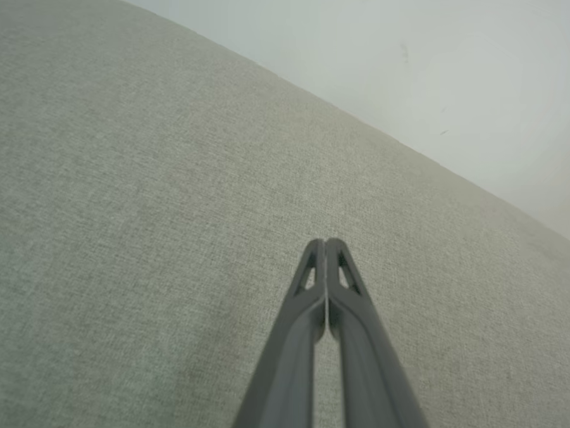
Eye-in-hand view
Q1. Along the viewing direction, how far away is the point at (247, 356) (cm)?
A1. The point at (247, 356) sits about 14.7 centimetres away.

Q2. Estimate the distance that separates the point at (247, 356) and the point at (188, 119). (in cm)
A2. ~17.5 centimetres

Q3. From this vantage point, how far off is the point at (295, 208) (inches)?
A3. Roughly 8.6 inches from the viewpoint.

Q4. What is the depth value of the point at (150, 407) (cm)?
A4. It's roughly 12.5 centimetres from the lens.

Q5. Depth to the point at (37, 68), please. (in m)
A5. Close to 0.221 metres.

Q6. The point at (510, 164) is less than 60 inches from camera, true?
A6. yes

